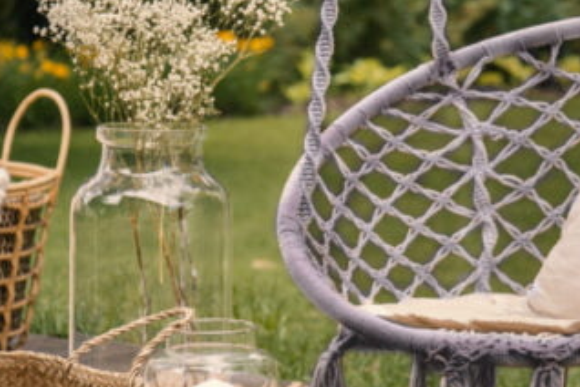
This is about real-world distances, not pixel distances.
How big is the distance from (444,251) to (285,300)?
1.81 metres

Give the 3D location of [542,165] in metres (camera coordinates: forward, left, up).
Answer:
(2.87, -0.43, 0.05)

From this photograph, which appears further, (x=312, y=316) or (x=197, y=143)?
(x=312, y=316)

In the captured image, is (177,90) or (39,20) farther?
(39,20)

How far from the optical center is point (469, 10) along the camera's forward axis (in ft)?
25.0

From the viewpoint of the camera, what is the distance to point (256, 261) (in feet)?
17.1

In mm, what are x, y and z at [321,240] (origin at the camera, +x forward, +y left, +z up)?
(2661, -51, -74)

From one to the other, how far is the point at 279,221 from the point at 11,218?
1051mm

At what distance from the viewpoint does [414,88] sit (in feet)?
9.16

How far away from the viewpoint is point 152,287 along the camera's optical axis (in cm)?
289

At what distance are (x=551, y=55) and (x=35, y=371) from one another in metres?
1.09

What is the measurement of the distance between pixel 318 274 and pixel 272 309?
1.96 meters

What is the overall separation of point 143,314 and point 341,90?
16.6ft

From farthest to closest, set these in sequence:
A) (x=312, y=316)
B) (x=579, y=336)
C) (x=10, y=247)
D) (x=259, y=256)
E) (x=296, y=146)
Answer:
1. (x=296, y=146)
2. (x=259, y=256)
3. (x=312, y=316)
4. (x=10, y=247)
5. (x=579, y=336)

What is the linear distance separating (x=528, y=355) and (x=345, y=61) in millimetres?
5986

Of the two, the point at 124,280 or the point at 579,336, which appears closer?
the point at 579,336

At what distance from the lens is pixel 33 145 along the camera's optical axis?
22.9 ft

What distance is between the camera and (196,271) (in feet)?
9.48

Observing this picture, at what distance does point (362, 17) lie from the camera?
315 inches

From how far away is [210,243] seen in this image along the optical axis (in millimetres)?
2887

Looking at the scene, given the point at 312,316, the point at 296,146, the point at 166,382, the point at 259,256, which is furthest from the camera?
the point at 296,146

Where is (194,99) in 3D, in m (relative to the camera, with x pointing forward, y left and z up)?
(2.92, 0.17, 0.16)

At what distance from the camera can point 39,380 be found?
244 cm
